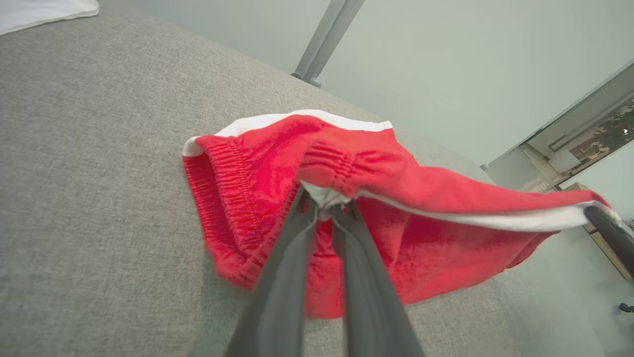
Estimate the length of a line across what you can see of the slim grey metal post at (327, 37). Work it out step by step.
Real span ≈ 6.5 cm
Endpoints: (315, 31), (337, 42)
Span in the image = √((337 - 315)² + (42 - 31)²) = 25 px
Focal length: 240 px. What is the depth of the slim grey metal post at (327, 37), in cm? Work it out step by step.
Depth = focal length × real span / span in the image = 240 × 6.5 / 25 = 62.4 cm
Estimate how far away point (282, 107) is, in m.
0.268
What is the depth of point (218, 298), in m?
0.126
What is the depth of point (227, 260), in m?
0.130
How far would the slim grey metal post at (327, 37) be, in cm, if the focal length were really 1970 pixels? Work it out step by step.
Depth = focal length × real span / span in the image = 1970 × 6.5 / 25 = 512.2 cm
